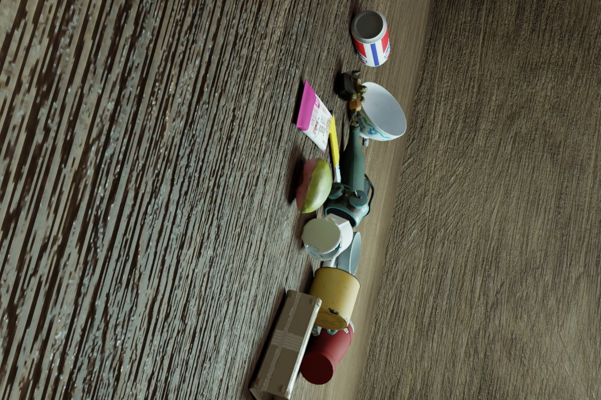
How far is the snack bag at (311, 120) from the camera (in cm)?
82.8
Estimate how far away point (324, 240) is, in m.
0.899
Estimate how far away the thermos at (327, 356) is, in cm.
118.2
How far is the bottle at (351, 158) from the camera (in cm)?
113.8
